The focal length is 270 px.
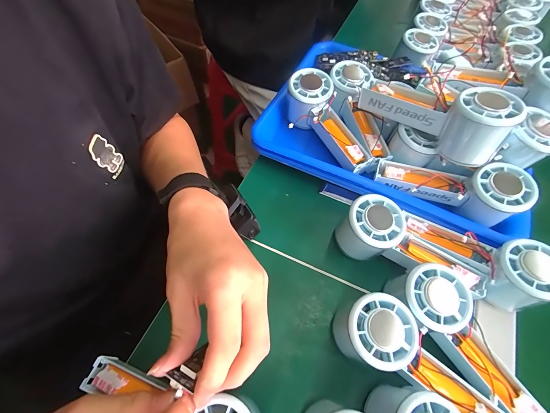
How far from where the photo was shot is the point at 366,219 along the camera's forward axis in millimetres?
270

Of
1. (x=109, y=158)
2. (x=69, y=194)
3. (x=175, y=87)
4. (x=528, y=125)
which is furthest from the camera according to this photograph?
(x=175, y=87)

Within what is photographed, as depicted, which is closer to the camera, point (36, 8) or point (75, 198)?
point (36, 8)

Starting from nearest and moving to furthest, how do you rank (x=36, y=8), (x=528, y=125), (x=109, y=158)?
(x=36, y=8) < (x=109, y=158) < (x=528, y=125)

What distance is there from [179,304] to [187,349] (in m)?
0.030

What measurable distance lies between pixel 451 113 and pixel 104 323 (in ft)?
1.507

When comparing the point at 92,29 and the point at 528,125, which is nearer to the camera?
the point at 92,29

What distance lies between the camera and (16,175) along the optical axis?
18.4 cm

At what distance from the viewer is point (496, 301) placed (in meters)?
0.285

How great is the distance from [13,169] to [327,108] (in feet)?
1.040

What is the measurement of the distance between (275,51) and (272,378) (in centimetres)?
58.2

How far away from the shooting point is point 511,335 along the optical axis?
284mm

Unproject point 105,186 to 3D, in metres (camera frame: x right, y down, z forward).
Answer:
(-0.157, -0.018, 0.254)

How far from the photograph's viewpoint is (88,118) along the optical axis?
0.217m

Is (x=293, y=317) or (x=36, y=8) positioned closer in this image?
(x=36, y=8)

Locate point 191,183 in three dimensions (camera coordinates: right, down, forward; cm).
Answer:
(-8.0, -2.2, 26.0)

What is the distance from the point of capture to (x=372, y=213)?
0.273 meters

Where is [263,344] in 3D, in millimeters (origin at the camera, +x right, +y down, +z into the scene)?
(-8, 90, 179)

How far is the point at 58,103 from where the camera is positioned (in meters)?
0.194

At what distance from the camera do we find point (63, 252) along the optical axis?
240 mm

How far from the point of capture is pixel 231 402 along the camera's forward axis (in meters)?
0.199

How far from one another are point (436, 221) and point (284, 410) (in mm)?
244

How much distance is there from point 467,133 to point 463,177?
55mm
